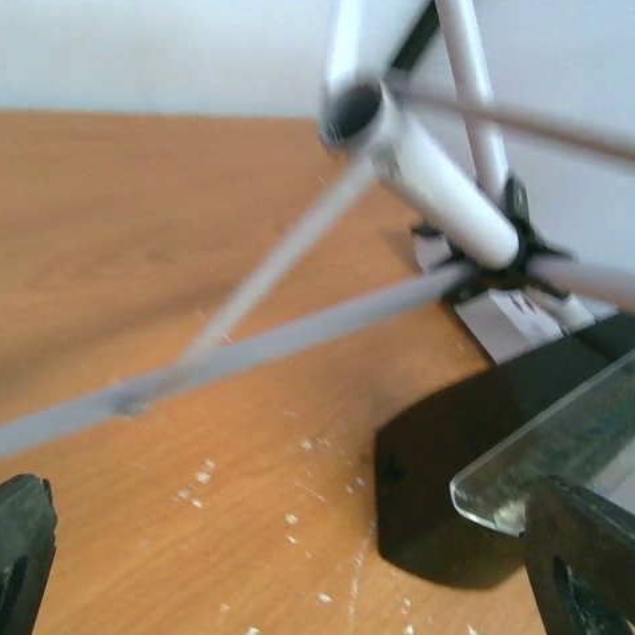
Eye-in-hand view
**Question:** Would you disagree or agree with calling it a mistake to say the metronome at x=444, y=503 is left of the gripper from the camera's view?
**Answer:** agree

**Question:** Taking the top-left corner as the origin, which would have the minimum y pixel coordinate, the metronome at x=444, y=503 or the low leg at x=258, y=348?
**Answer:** the low leg

